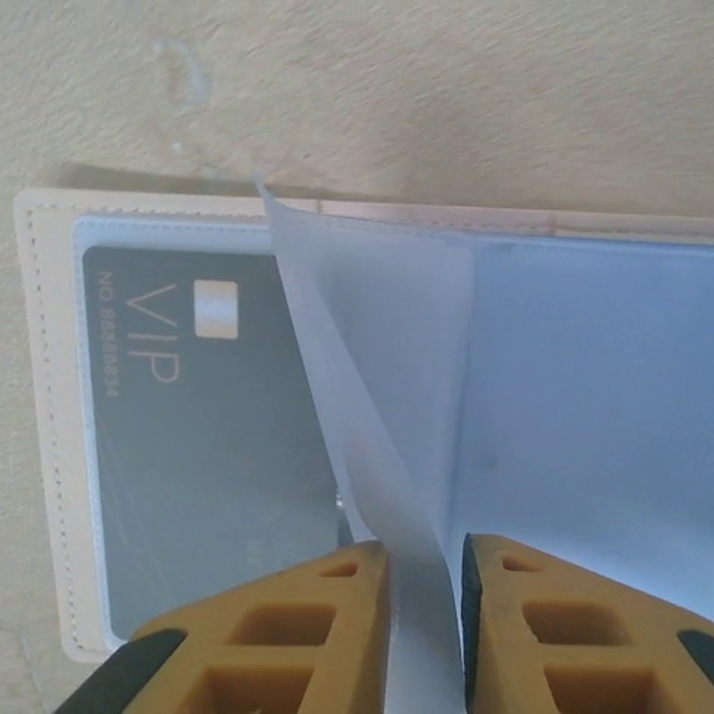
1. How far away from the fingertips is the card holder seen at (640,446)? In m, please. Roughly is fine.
My estimate: 0.04m.
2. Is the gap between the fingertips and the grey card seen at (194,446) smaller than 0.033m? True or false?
false
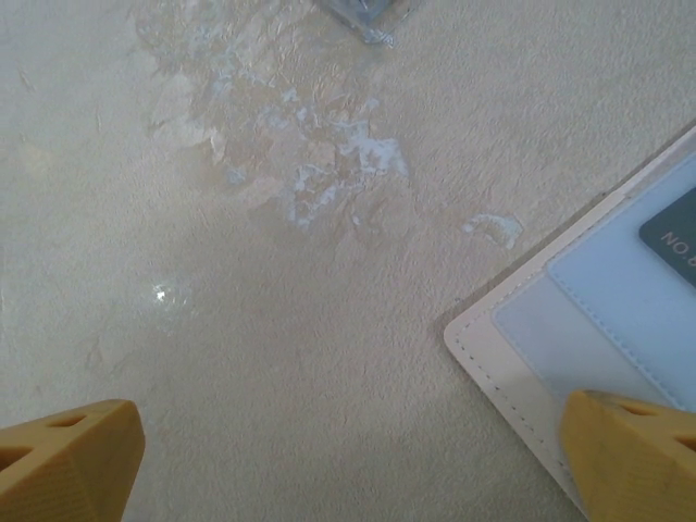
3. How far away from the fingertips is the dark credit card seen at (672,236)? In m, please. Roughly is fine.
My estimate: 0.09m.
